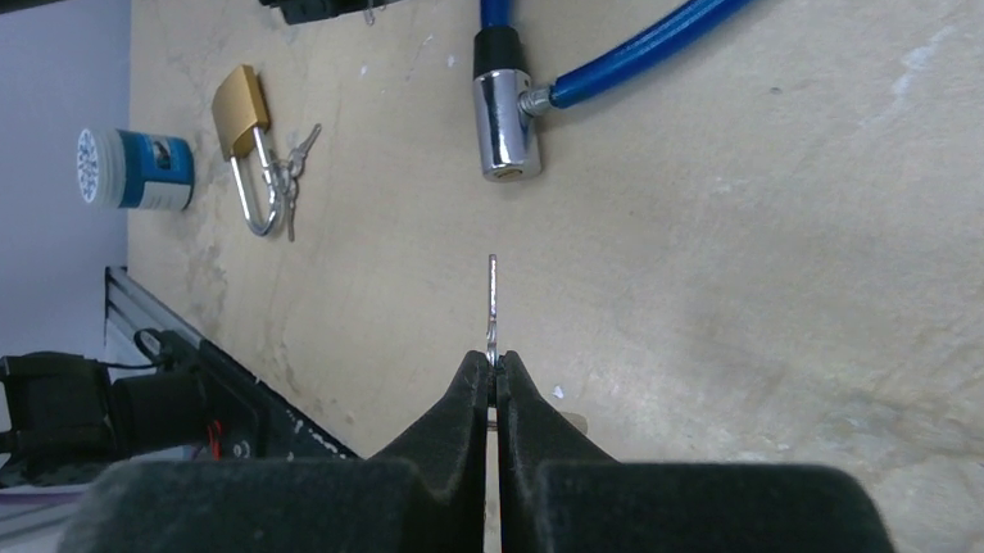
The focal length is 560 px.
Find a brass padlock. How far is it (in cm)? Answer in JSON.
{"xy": [241, 116], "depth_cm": 38.3}
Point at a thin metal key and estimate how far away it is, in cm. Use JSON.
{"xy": [298, 155], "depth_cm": 36.1}
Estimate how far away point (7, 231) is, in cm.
56.4
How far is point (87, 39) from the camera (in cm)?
56.2
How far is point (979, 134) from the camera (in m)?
0.145
